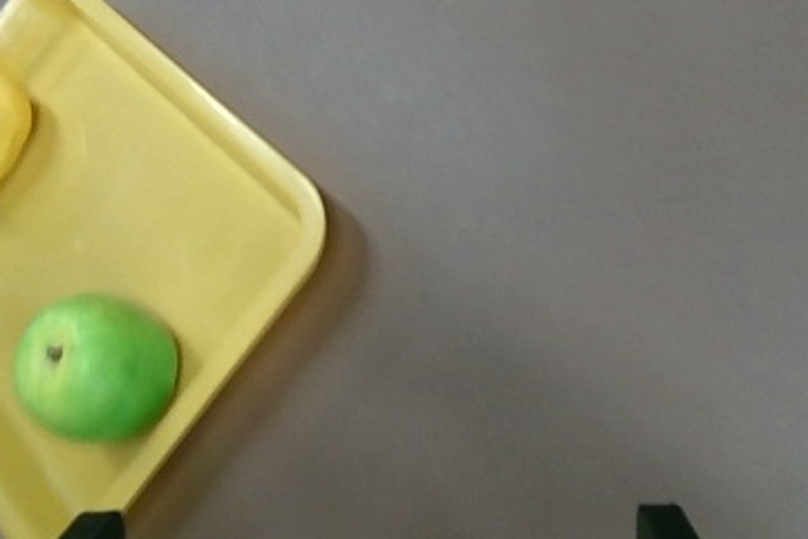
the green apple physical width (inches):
3
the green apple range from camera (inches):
18
